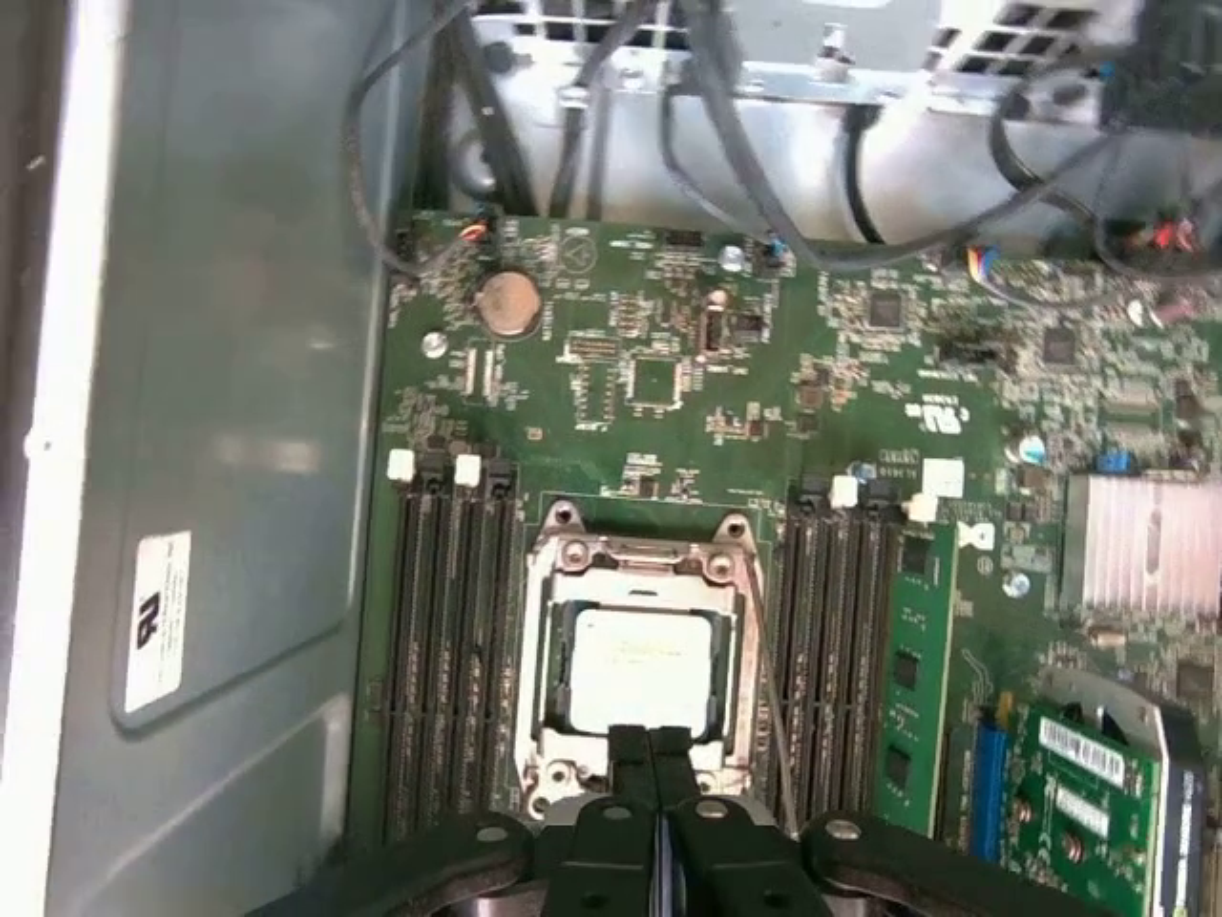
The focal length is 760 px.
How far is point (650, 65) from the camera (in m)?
0.258
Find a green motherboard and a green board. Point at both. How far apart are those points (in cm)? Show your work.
Green motherboard: at (659, 383), depth ≈ 24.7 cm
Green board: at (613, 411), depth ≈ 24.6 cm
Offset across the image ≈ 1.8 cm
Depth offset = 24.7 − 24.6 = 0.1 cm
Straight-line distance = √(offset across the image² + depth offset²) = √(1.8² + 0.1²) = 1.8 cm
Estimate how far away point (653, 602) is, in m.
0.239
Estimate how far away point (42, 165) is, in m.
0.097
